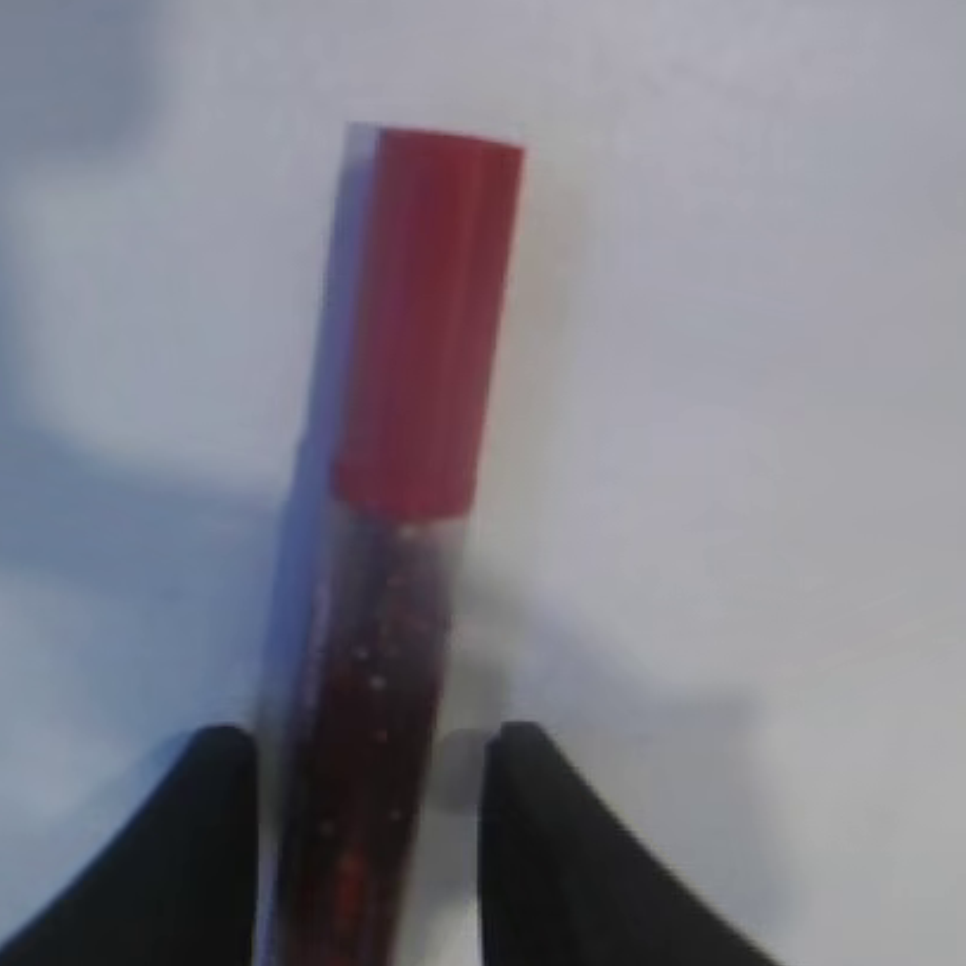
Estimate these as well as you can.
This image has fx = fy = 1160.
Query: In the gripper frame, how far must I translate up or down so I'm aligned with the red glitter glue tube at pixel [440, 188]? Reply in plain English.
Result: Should be 6.2 cm up.
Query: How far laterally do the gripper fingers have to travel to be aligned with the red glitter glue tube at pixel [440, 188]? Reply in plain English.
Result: I'd say 0.5 cm to the right.
